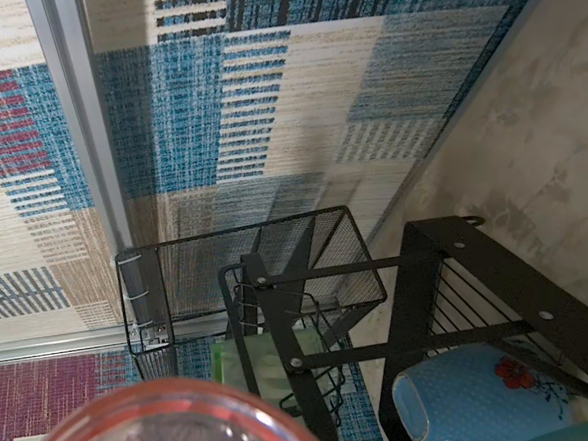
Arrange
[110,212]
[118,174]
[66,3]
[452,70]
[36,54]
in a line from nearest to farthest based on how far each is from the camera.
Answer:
[66,3] < [36,54] < [118,174] < [110,212] < [452,70]

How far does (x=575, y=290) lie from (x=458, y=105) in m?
0.219

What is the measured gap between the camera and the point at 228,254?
2.377ft

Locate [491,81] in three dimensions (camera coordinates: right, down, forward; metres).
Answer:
(0.172, -0.122, 0.480)

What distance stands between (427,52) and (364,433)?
669 millimetres

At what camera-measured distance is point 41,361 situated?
2.664ft

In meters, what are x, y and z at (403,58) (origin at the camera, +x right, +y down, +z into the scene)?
(0.098, -0.149, 0.482)

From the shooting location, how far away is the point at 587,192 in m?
0.411

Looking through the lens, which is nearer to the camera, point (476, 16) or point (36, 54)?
point (36, 54)

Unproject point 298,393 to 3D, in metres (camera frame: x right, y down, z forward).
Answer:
(-0.001, 0.109, 0.314)

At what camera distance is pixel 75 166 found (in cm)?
45.5

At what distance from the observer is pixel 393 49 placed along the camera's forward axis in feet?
1.539

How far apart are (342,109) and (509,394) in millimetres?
289

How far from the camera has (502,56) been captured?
1.538 ft

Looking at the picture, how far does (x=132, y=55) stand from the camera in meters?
0.371

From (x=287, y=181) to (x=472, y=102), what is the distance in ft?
0.713

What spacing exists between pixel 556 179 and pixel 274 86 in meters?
0.246

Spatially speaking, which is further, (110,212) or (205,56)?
(110,212)

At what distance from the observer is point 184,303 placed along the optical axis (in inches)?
32.99

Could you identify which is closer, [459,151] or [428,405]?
[428,405]

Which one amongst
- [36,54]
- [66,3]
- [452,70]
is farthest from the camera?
[452,70]

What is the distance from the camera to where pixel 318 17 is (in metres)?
0.411

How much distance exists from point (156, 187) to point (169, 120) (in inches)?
4.40
